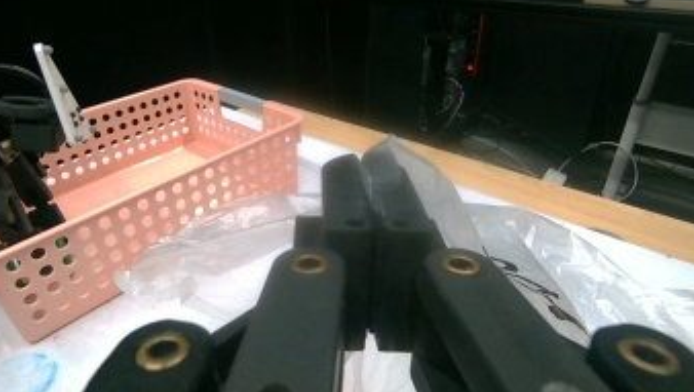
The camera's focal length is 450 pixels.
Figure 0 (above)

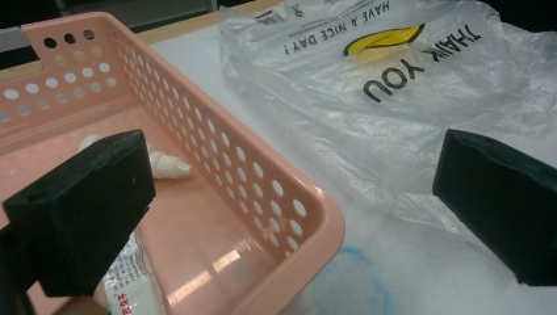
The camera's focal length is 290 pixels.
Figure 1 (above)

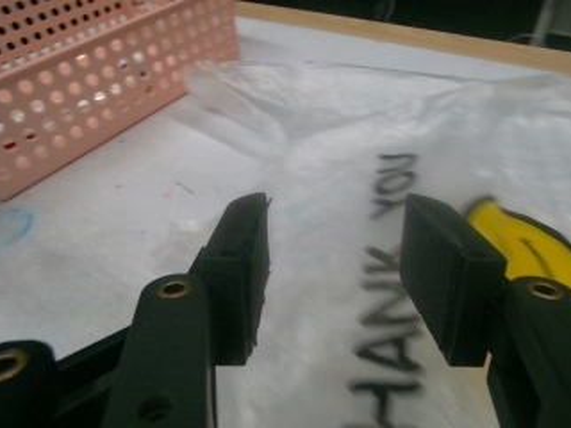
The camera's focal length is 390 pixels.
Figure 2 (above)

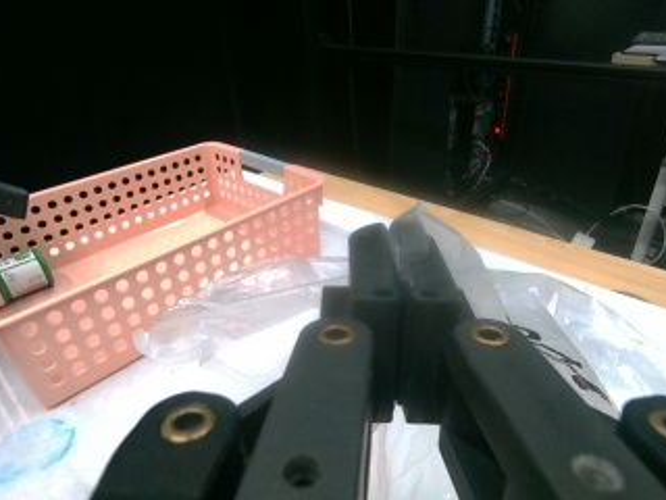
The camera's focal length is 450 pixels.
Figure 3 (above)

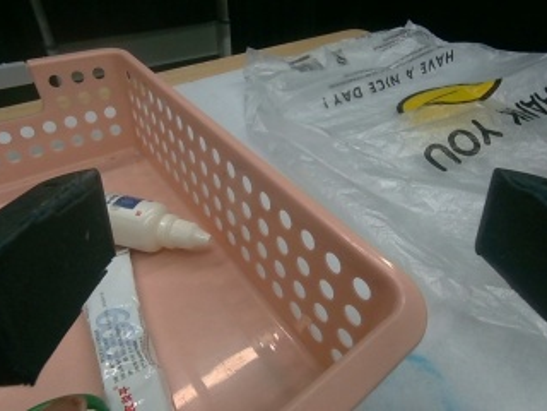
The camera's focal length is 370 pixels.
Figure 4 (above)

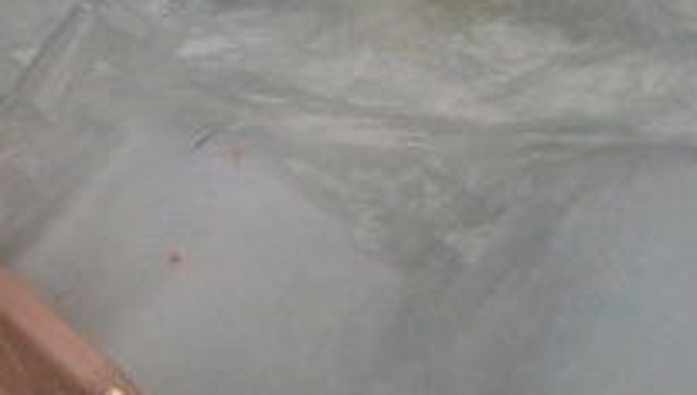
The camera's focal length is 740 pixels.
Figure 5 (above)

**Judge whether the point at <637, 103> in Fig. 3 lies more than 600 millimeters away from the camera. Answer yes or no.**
yes

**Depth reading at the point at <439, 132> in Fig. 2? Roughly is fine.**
Estimated at 289 millimeters.

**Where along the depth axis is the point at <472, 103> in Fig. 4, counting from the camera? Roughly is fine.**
Looks like 366 millimeters.

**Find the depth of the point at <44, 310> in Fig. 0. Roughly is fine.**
Roughly 299 millimeters from the viewpoint.

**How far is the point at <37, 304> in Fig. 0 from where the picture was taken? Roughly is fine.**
Looks like 290 millimeters.

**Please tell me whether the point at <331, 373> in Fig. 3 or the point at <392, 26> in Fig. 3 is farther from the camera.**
The point at <392, 26> in Fig. 3 is farther.

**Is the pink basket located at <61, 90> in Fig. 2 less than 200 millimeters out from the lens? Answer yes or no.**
no

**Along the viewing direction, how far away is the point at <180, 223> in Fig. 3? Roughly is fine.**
553 millimeters from the camera.

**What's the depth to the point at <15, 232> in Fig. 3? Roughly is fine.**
Maybe 445 millimeters.

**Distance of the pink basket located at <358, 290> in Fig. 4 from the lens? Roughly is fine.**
It's roughly 136 millimeters from the lens.

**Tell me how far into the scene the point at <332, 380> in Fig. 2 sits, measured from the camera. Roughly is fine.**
It's about 175 millimeters away.

